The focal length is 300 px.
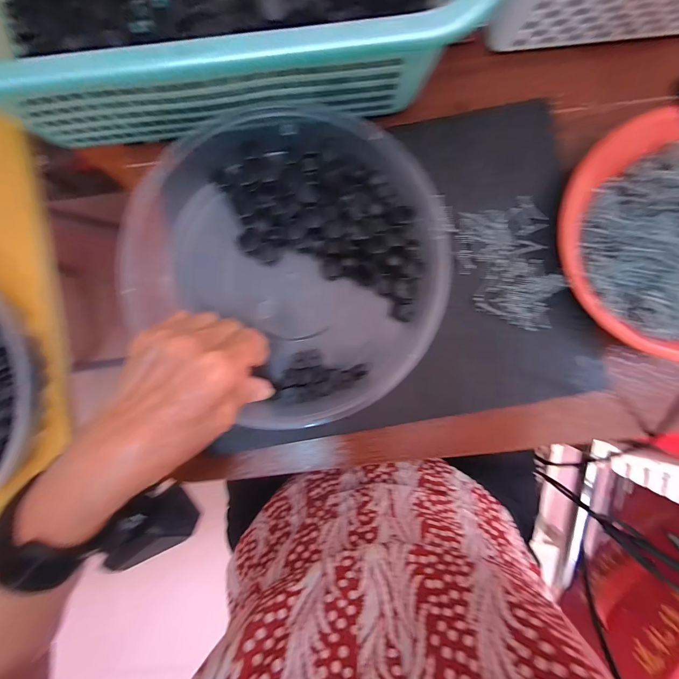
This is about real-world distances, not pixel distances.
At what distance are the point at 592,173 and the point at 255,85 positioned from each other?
0.864 ft

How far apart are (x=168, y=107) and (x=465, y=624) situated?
0.394 metres

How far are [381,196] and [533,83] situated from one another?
0.603 ft

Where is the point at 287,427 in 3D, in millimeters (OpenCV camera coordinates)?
(-40, 67, 227)

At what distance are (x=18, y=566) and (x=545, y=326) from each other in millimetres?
361

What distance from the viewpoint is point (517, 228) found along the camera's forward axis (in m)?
0.252

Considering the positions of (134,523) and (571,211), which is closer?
(134,523)

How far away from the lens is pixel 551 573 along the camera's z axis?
490mm

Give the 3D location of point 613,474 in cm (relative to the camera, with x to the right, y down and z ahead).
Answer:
(43.6, 21.6, 47.8)

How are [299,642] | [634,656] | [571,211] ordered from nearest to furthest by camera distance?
[299,642] → [571,211] → [634,656]

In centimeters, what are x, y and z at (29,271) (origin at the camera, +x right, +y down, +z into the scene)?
(-29.5, -6.5, 28.5)

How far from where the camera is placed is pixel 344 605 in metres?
0.197

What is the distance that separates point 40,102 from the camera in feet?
0.675

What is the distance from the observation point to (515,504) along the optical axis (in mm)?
382

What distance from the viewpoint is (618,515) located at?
47.0 cm

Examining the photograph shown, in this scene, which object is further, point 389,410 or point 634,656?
point 634,656

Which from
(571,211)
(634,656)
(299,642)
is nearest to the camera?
(299,642)

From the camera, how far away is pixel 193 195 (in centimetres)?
25.2

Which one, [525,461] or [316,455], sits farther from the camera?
[525,461]

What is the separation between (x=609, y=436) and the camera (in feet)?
0.852

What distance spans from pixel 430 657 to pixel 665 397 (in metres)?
0.267

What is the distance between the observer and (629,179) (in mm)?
245

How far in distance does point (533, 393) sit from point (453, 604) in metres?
0.162
